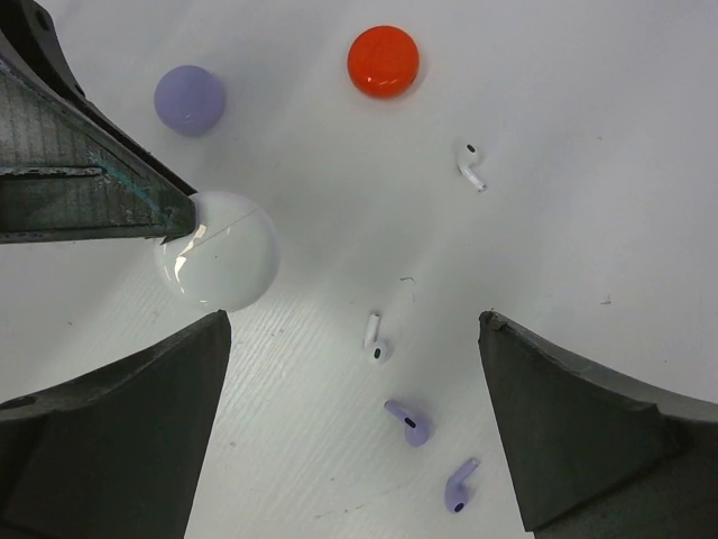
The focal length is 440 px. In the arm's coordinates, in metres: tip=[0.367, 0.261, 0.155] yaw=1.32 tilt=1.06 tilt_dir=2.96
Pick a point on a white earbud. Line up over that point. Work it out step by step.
White earbud: at (376, 339)
Spot straight below the gripper: (380, 333)
Gap right in the image ≈ -0.003 m
Gap up in the image ≈ -0.004 m
Image right, in the arm's axes = (cos(yaw), sin(yaw)) = (cos(1.32), sin(1.32)) = (0.248, 0.969)
Image up, in the arm's axes = (-sin(yaw), cos(yaw)) = (-0.969, 0.248)
Move = gap right × image right + gap up × image up = -0.003 × (0.248, 0.969) + (-0.004) × (-0.969, 0.248) = (0.003, -0.004) m
New position = tip + move = (0.367, 0.261) + (0.003, -0.004) = (0.370, 0.257) m
Distance to move = √(0.003² + (-0.004)²) = 0.005 m
Lined up already (within 0.02 m)? 0.005 < 0.02, so yes
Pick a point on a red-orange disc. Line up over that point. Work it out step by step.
Red-orange disc: at (383, 60)
Spot straight below the gripper: (380, 333)
Gap right in the image ≈ 0.006 m
Gap up in the image ≈ 0.179 m
Image right, in the arm's axes = (cos(yaw), sin(yaw)) = (cos(1.32), sin(1.32)) = (0.248, 0.969)
Image up, in the arm's axes = (-sin(yaw), cos(yaw)) = (-0.969, 0.248)
Move = gap right × image right + gap up × image up = 0.006 × (0.248, 0.969) + 0.179 × (-0.969, 0.248) = (-0.172, 0.050) m
New position = tip + move = (0.367, 0.261) + (-0.172, 0.050) = (0.195, 0.311) m
Distance to move = √((-0.172)² + 0.050²) = 0.179 m
Lined up already (within 0.02 m)? 0.179 ≥ 0.02, so no
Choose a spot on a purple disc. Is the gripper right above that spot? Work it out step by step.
Purple disc: at (190, 99)
Spot straight below the gripper: (380, 333)
Gap right in the image ≈ -0.132 m
Gap up in the image ≈ 0.164 m
Image right, in the arm's axes = (cos(yaw), sin(yaw)) = (cos(1.32), sin(1.32)) = (0.248, 0.969)
Image up, in the arm's axes = (-sin(yaw), cos(yaw)) = (-0.969, 0.248)
Move = gap right × image right + gap up × image up = -0.132 × (0.248, 0.969) + 0.164 × (-0.969, 0.248) = (-0.192, -0.087) m
New position = tip + move = (0.367, 0.261) + (-0.192, -0.087) = (0.175, 0.174) m
Distance to move = √((-0.192)² + (-0.087)²) = 0.211 m
Lined up (within 0.02 m)? 0.211 ≥ 0.02, so no
